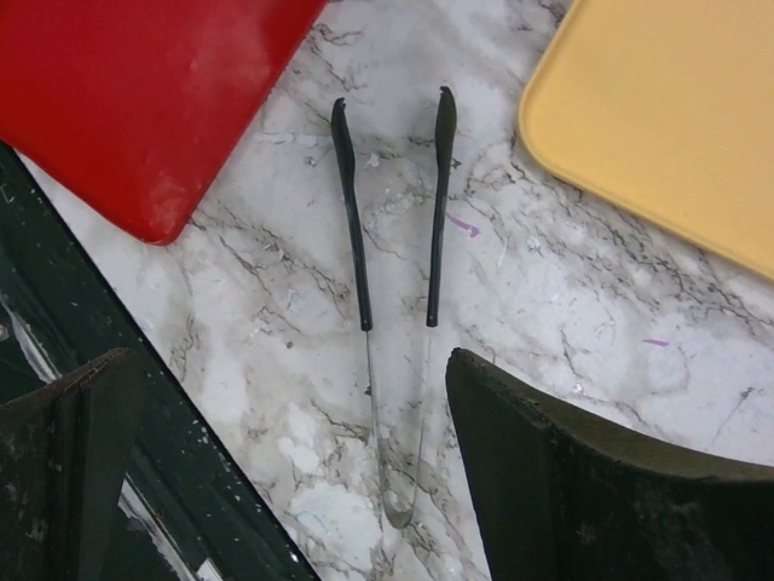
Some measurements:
Query: Report the depth value at the yellow tray at (669,109). No need to be exact.
Result: 28 cm.
Query: Horizontal alignment with the yellow tray at (669,109) requires moving which way, left or right?
Result: Right.
